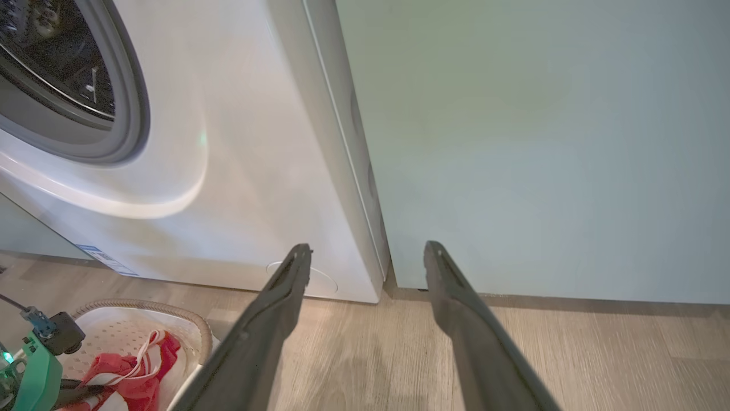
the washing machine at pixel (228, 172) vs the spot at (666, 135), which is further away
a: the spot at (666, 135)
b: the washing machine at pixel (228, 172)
b: the washing machine at pixel (228, 172)
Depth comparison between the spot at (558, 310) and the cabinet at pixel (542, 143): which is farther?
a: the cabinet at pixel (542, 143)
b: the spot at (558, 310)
b: the spot at (558, 310)
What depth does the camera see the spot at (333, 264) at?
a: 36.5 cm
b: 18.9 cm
a: 36.5 cm
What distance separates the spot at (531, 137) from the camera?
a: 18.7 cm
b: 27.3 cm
a: 18.7 cm
